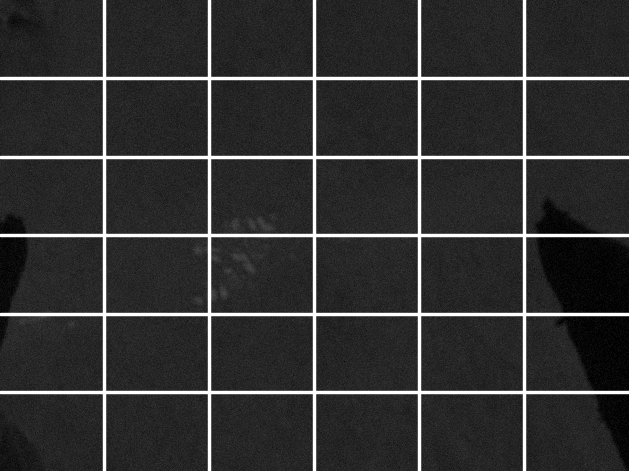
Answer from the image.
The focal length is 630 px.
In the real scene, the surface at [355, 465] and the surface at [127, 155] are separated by 19.7cm, point to point.
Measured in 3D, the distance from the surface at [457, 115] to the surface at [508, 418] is 21.2cm.
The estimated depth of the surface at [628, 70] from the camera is 69.3cm.
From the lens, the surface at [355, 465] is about 34.7cm away.
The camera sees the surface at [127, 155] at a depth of 38.9cm.
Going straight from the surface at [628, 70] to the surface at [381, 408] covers 47.3cm.
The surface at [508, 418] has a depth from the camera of 40.6cm.
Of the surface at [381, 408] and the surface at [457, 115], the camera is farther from the surface at [457, 115].
